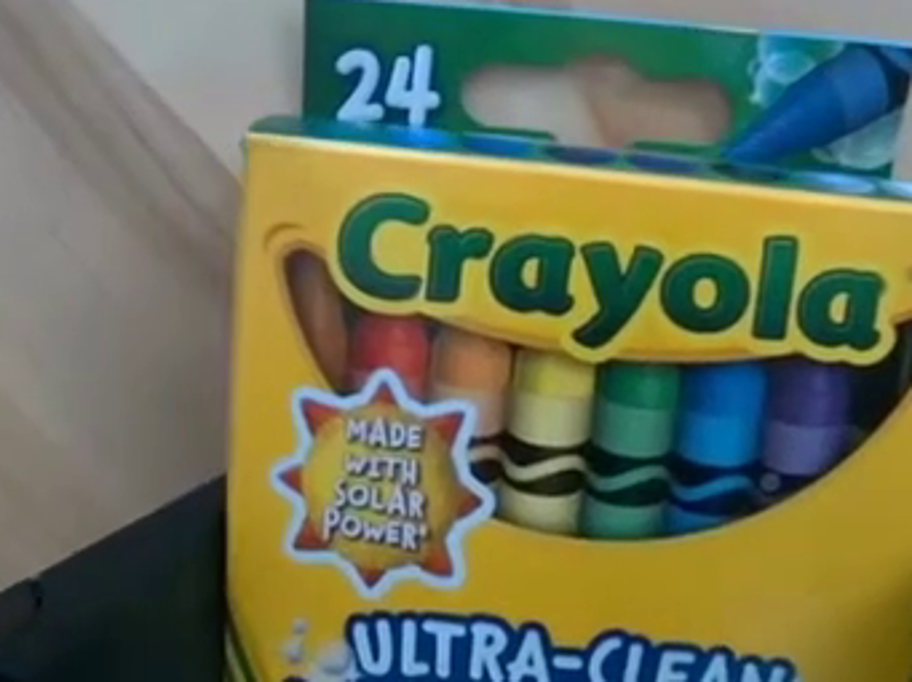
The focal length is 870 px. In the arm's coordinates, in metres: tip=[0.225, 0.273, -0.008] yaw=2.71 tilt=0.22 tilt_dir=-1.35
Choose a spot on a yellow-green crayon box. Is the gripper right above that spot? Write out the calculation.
Yellow-green crayon box: pixel (608, 362)
Where the gripper would land: (560, 500)
Offset right in the picture ~ 0.005 m
Offset up in the picture ~ 0.023 m
Picture right, in the arm's axes = (cos(yaw), sin(yaw)) = (cos(2.71), sin(2.71)) = (-0.908, 0.418)
Picture up, in the arm's axes = (-sin(yaw), cos(yaw)) = (-0.418, -0.908)
Move = offset right * picture right + offset up * picture up = 0.005 * (-0.908, 0.418) + 0.023 * (-0.418, -0.908) = (-0.014, -0.019) m
Goal = tip + move = (0.225, 0.273) + (-0.014, -0.019) = (0.211, 0.254) m
Length of the move = sqrt((-0.014)**2 + (-0.019)**2) = 0.024 m
Lined up (within 0.02 m)? 0.024 >= 0.02, so no
